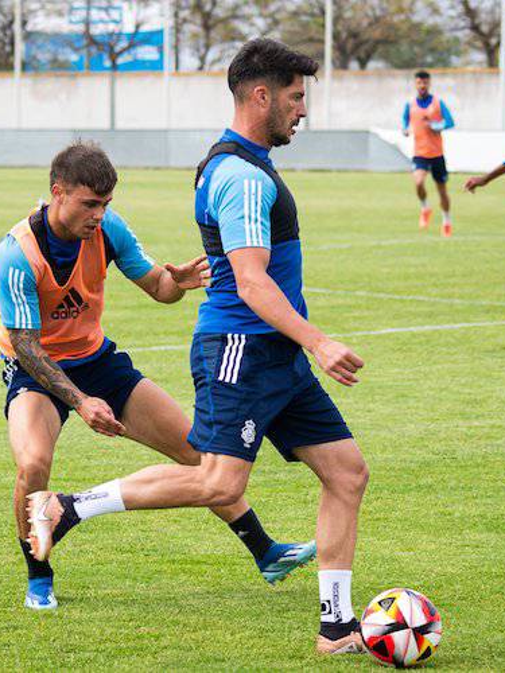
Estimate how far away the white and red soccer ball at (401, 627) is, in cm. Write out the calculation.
Edges: (360, 627), (442, 627)
Actual size ≈ 27.5 cm
Apparent size = 442 − 360 = 82 px
Focal length ≈ 1570 px
Distance = focal length × actual size / apparent size = 1570 × 27.5 / 82 = 526.5 cm
